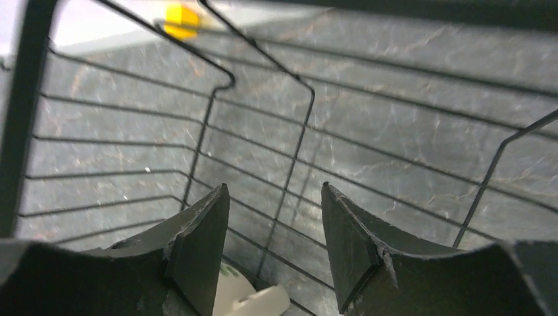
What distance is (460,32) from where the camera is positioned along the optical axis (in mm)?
186

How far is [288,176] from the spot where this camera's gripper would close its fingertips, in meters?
0.096

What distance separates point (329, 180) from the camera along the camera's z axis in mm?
227

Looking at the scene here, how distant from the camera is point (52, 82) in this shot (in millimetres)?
452

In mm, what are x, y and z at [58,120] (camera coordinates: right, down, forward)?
(-342, -60, 441)

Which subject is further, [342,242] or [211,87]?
[211,87]

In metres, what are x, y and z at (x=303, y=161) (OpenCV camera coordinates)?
(0.022, 0.002, 0.238)

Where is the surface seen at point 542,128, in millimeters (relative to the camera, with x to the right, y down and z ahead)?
(155, -18, 165)

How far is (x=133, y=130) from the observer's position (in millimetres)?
350

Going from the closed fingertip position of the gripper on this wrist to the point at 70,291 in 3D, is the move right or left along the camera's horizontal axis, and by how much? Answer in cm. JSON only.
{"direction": "left", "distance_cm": 2.9}

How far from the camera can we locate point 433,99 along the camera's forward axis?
0.193 meters

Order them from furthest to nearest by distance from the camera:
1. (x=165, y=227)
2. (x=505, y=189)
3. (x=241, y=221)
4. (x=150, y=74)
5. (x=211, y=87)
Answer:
1. (x=150, y=74)
2. (x=211, y=87)
3. (x=241, y=221)
4. (x=505, y=189)
5. (x=165, y=227)

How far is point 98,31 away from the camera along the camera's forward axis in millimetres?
387

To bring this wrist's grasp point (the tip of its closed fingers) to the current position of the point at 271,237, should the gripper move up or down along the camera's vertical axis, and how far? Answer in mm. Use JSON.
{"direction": "down", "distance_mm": 53}

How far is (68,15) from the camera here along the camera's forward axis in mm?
355

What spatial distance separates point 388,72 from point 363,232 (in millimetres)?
160

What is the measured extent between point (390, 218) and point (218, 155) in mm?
166

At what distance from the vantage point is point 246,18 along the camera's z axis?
27.2 centimetres

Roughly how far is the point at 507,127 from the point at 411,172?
6.1 cm

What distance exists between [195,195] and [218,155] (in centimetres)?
5.1

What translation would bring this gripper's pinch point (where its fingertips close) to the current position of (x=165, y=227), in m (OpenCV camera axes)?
(-0.034, 0.005, -0.059)

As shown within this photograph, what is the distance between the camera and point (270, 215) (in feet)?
0.828

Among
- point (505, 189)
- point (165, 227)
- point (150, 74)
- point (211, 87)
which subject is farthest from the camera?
point (150, 74)

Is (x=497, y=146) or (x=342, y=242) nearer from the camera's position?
(x=342, y=242)

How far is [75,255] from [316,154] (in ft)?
0.662

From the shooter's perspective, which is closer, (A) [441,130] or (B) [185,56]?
(A) [441,130]

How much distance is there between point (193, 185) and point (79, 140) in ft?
0.775
